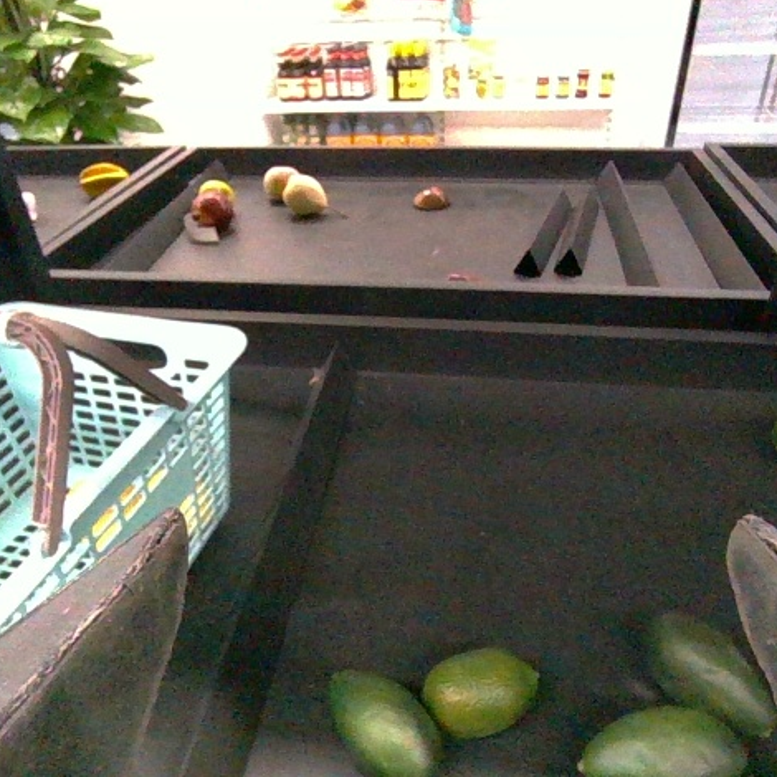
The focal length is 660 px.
1. What's the lemon at (478,693)'s width?
[A] 0.203 m [B] 0.099 m [C] 0.069 m [D] 0.142 m
C
2. Where along the depth axis is the dark tray at (538,486), counting from the camera?
[A] 1.434 m [B] 0.698 m
B
3. Compute the depth of the lemon at (478,693) in camera coordinates.
[A] 0.289 m [B] 0.454 m
B
